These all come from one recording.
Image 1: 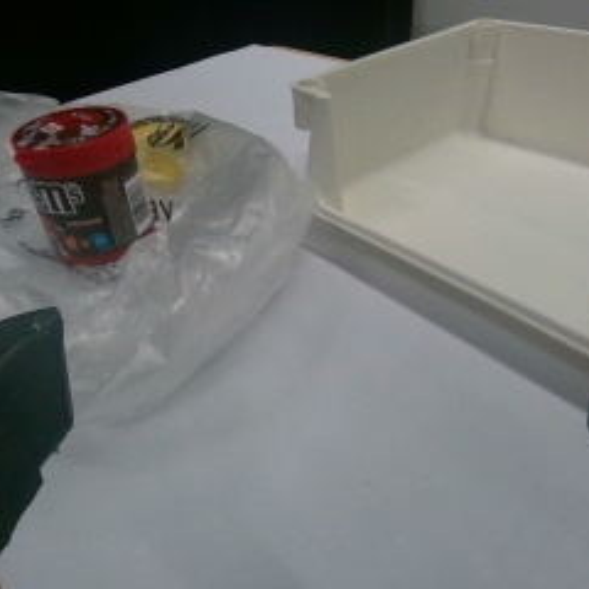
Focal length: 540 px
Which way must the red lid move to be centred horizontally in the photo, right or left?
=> right
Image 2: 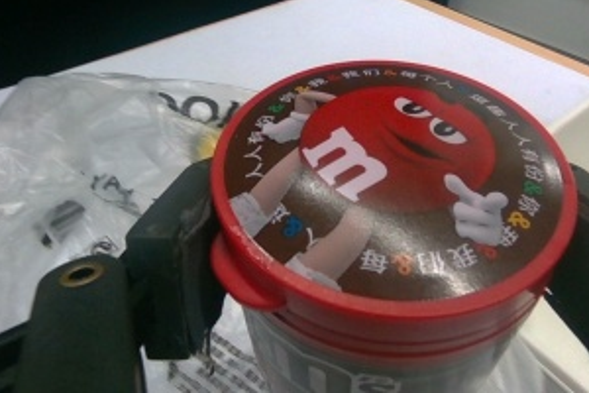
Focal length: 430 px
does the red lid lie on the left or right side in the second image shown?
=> right
